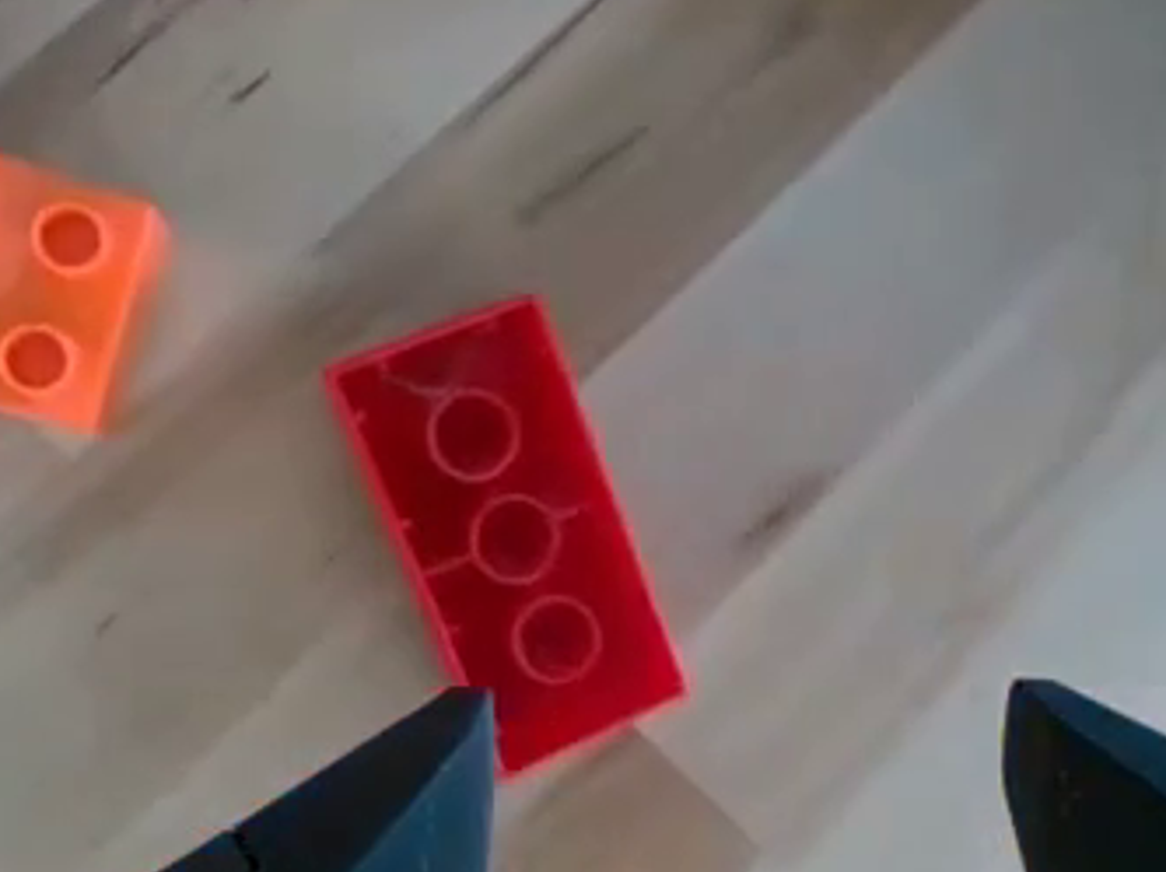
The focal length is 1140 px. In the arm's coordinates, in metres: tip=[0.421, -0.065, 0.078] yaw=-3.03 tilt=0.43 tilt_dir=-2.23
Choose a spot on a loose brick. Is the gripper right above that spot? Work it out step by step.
Loose brick: pixel (505, 530)
Spot straight below the gripper: (596, 637)
Offset right in the picture ≈ -0.013 m
Offset up in the picture ≈ 0.016 m
Picture right, in the arm's axes = (cos(yaw), sin(yaw)) = (cos(-3.03), sin(-3.03)) = (-0.994, -0.111)
Picture up, in the arm's axes = (-sin(yaw), cos(yaw)) = (0.111, -0.994)
Move = offset right × picture right + offset up × picture up = -0.013 × (-0.994, -0.111) + 0.016 × (0.111, -0.994) = (0.015, -0.014) m
Goal = tip + move = (0.421, -0.065) + (0.015, -0.014) = (0.436, -0.079) m
Length of the move = √(0.015² + (-0.014)²) = 0.021 m
Lined up (within 0.02 m)? 0.021 ≥ 0.02, so no
